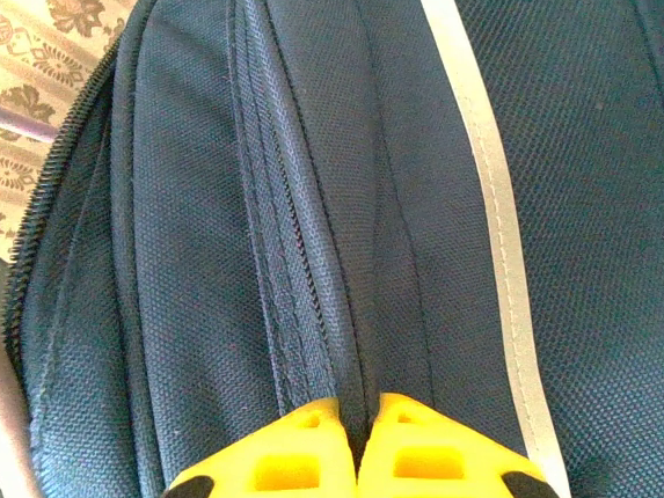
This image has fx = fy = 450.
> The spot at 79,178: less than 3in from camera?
No
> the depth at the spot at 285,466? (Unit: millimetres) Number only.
71
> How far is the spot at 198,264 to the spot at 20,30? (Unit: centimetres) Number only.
54.5
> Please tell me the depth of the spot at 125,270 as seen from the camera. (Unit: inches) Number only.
4.8
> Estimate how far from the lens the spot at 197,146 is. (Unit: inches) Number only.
5.0
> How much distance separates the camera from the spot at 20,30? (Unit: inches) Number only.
19.8
